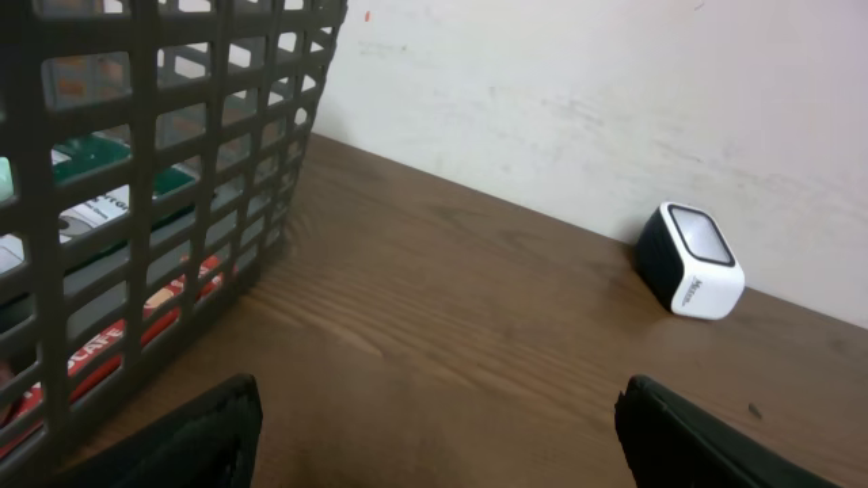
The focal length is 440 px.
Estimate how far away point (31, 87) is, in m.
0.105
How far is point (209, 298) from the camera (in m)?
0.278
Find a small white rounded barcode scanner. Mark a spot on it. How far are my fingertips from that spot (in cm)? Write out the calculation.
Where the fingertips would meet: pixel (433, 400), depth ≈ 9.5 cm
Small white rounded barcode scanner: pixel (688, 269), depth ≈ 46.9 cm
Forward = object depth − fingertip depth = 46.9 − 9.5 = 37.4 cm
Right of the fingertips ≈ 26.9 cm
Down from the fingertips ≈ -0.8 cm
Straight-line distance = √(forward² + right² + down²) = √(37.4² + 26.9² + (-0.8)²) = 46.1 cm
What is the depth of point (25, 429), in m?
0.165
